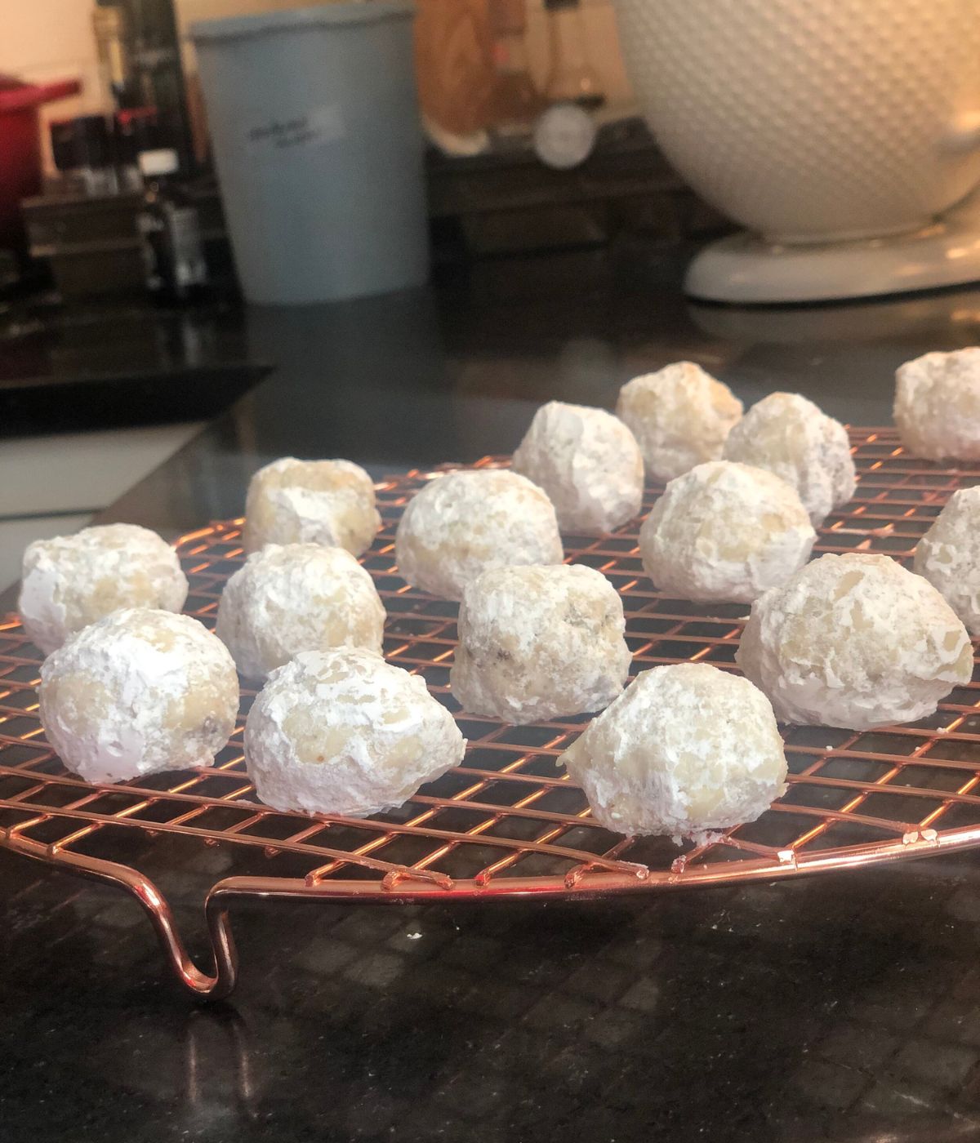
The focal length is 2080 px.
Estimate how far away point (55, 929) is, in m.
0.347
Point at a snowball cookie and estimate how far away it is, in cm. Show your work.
Location: (854, 643)
Edges: (740, 643), (971, 648)
Apparent span = √((971 - 740)² + (648 - 643)²) = 231 px
Actual span ≈ 4.1 cm
Distance from the camera = focal length × actual span / apparent span = 2080 × 4.1 / 231 = 36.9 cm
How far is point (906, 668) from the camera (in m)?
0.362
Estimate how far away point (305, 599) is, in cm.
39.8
